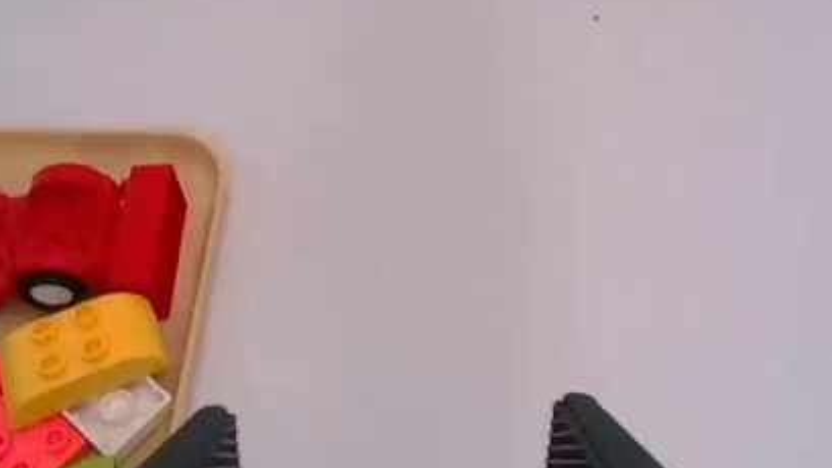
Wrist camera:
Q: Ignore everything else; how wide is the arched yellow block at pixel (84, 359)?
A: approximately 3.5 centimetres
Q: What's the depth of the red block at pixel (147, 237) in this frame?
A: approximately 34.3 centimetres
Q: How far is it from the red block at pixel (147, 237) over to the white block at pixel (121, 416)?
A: approximately 7.5 centimetres
